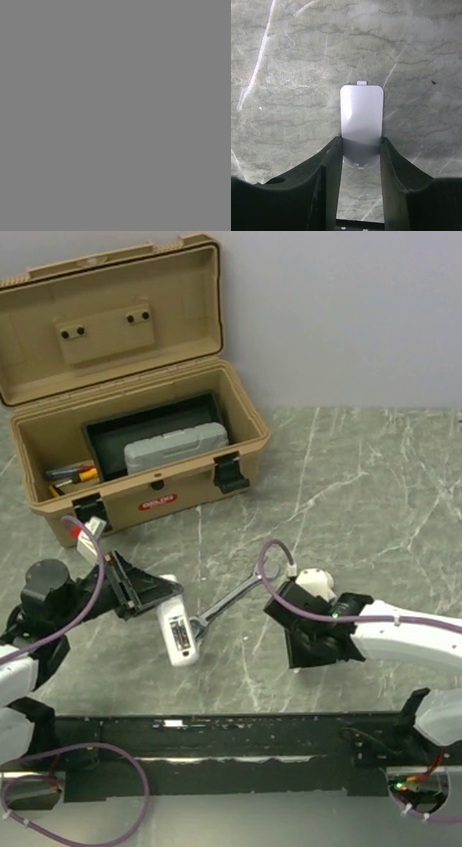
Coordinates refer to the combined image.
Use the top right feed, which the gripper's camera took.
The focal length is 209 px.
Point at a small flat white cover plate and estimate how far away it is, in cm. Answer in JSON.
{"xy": [361, 108], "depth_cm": 13.9}
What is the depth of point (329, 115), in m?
0.143
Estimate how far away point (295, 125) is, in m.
0.148
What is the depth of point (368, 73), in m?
0.129
